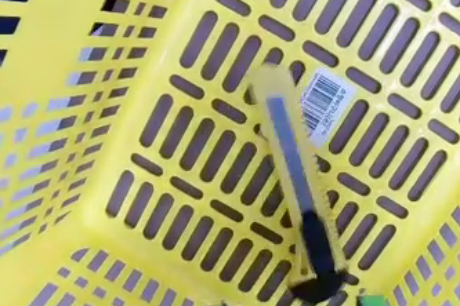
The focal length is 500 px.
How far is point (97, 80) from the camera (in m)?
0.222
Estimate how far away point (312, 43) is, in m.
0.262
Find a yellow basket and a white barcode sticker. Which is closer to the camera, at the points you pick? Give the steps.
Yellow basket: pixel (49, 178), depth ≈ 23.4 cm
White barcode sticker: pixel (328, 95), depth ≈ 26.8 cm
Comparison: 23.4 < 26.8
Closer to the camera: yellow basket
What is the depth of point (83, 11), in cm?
17.6
